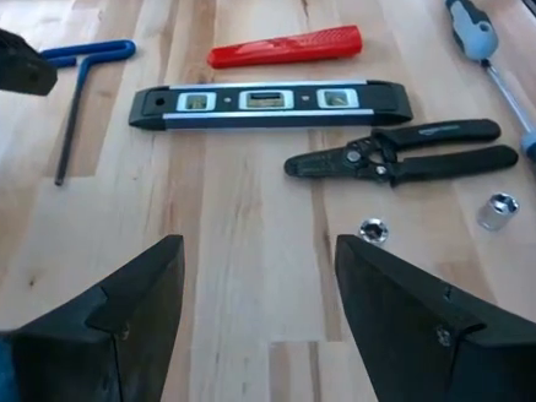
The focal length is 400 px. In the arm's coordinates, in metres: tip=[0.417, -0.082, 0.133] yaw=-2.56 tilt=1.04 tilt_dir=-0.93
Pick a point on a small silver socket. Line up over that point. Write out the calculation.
Small silver socket: at (498, 211)
Going straight down, the gripper lands at: (273, 380)
Error right in the image ≈ 0.148 m
Error up in the image ≈ 0.090 m
Image right, in the arm's axes = (cos(yaw), sin(yaw)) = (cos(-2.56), sin(-2.56)) = (-0.836, -0.549)
Image up, in the arm's axes = (-sin(yaw), cos(yaw)) = (0.549, -0.836)
Move = error right × image right + error up × image up = 0.148 × (-0.836, -0.549) + 0.090 × (0.549, -0.836) = (-0.074, -0.156) m
New position = tip + move = (0.417, -0.082) + (-0.074, -0.156) = (0.343, -0.238) m
Length of the move = √((-0.074)² + (-0.156)²) = 0.173 m
Lined up already (within 0.02 m)? 0.173 ≥ 0.02, so no
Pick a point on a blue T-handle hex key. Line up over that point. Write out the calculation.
Blue T-handle hex key: at (117, 50)
Going straight down, the gripper lands at: (273, 380)
Error right in the image ≈ -0.139 m
Error up in the image ≈ 0.308 m
Image right, in the arm's axes = (cos(yaw), sin(yaw)) = (cos(-2.56), sin(-2.56)) = (-0.836, -0.549)
Image up, in the arm's axes = (-sin(yaw), cos(yaw)) = (0.549, -0.836)
Move = error right × image right + error up × image up = -0.139 × (-0.836, -0.549) + 0.308 × (0.549, -0.836) = (0.285, -0.181) m
New position = tip + move = (0.417, -0.082) + (0.285, -0.181) = (0.702, -0.263) m
Length of the move = √(0.285² + (-0.181)²) = 0.338 m
Lined up already (within 0.02 m)? 0.338 ≥ 0.02, so no
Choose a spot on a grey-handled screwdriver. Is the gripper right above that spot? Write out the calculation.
Grey-handled screwdriver: at (476, 38)
Going straight down, the gripper lands at: (273, 380)
Error right in the image ≈ 0.191 m
Error up in the image ≈ 0.255 m
Image right, in the arm's axes = (cos(yaw), sin(yaw)) = (cos(-2.56), sin(-2.56)) = (-0.836, -0.549)
Image up, in the arm's axes = (-sin(yaw), cos(yaw)) = (0.549, -0.836)
Move = error right × image right + error up × image up = 0.191 × (-0.836, -0.549) + 0.255 × (0.549, -0.836) = (-0.020, -0.318) m
New position = tip + move = (0.417, -0.082) + (-0.020, -0.318) = (0.397, -0.400) m
Length of the move = √((-0.020)² + (-0.318)²) = 0.319 m
Lined up (within 0.02 m)? 0.319 ≥ 0.02, so no
